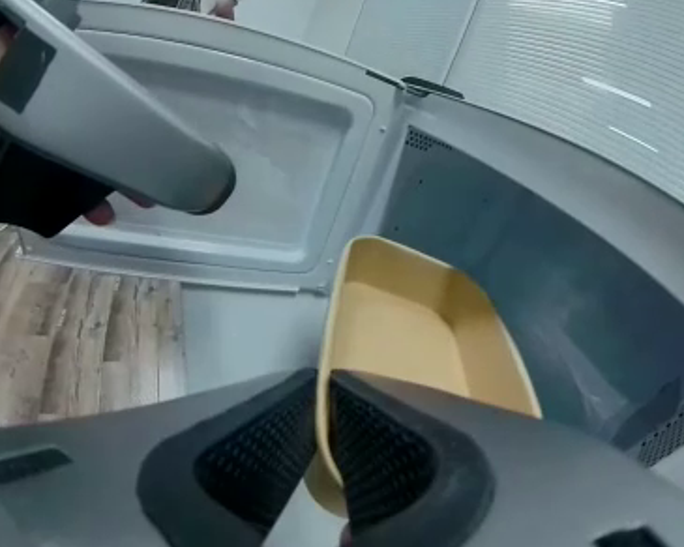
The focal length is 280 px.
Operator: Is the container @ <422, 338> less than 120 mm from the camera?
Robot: no
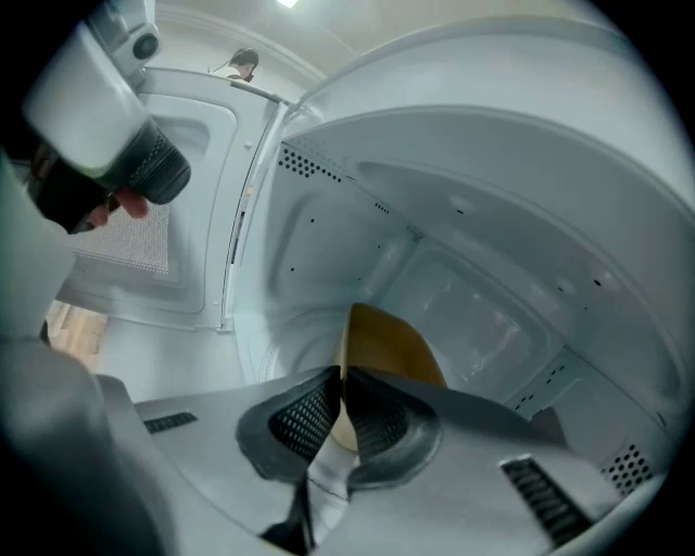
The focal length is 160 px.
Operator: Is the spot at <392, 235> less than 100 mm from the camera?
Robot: no
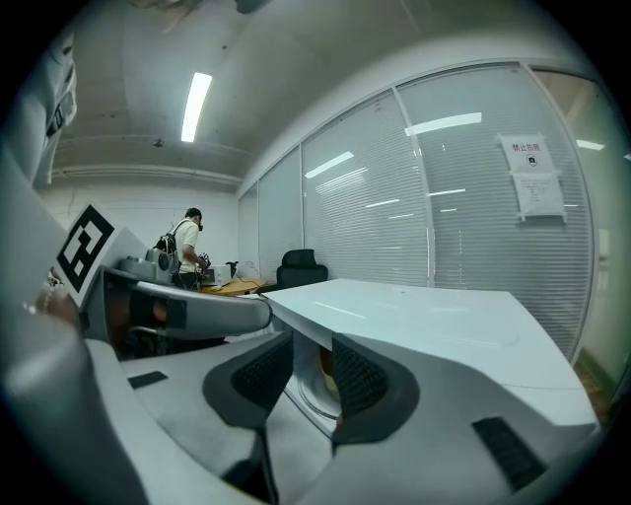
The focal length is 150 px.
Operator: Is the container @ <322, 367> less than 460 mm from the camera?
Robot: yes
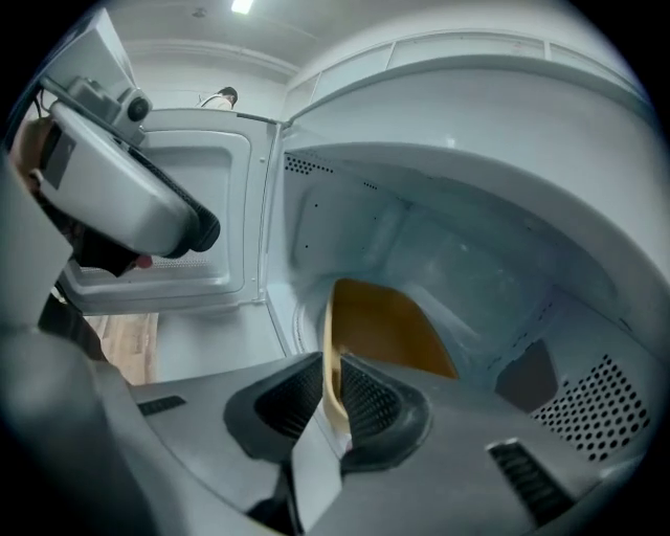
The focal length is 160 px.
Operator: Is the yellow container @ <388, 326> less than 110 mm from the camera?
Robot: no
